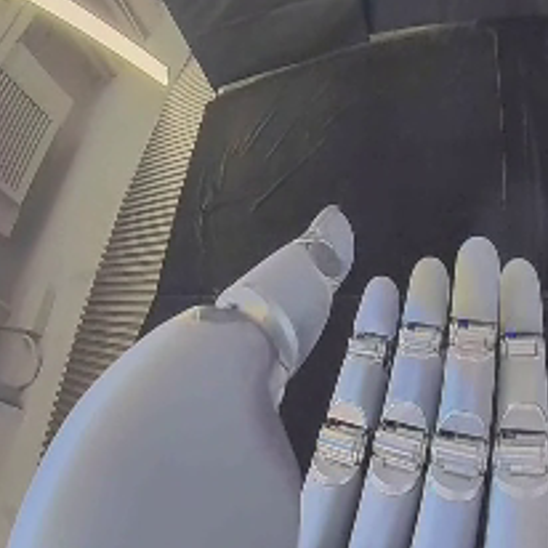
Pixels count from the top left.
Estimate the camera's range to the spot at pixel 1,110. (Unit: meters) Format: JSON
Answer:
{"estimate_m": 1.472}
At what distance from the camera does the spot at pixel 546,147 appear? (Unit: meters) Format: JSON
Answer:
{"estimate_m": 0.748}
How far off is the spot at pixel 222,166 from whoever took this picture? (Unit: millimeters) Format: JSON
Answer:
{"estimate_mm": 1234}
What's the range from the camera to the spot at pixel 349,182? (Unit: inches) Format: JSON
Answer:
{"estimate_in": 37.7}
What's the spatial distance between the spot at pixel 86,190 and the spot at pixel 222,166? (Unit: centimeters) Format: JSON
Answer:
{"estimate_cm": 100.0}
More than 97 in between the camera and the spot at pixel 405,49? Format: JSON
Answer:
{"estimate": false}
